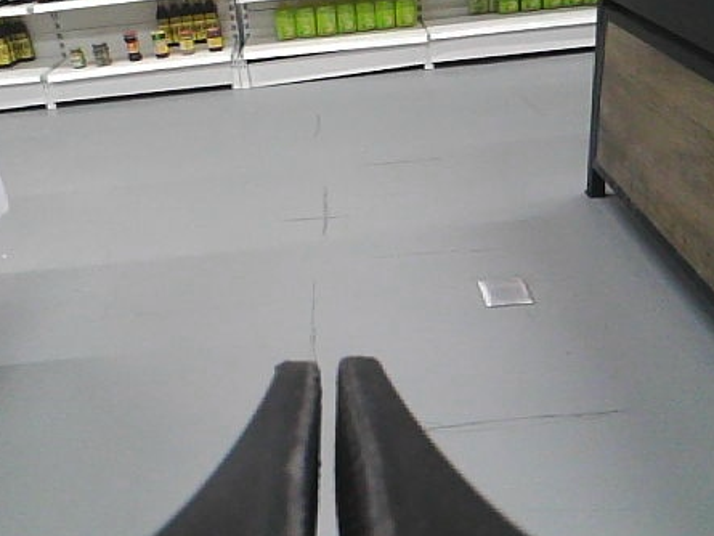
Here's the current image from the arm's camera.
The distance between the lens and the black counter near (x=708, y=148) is 5.2 feet.
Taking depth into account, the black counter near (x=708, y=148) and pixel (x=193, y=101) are 8.6 feet apart.
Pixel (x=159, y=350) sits 6.1 feet from the camera.
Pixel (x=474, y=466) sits 4.8 feet from the camera.
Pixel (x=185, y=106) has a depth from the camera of 11.9 feet.
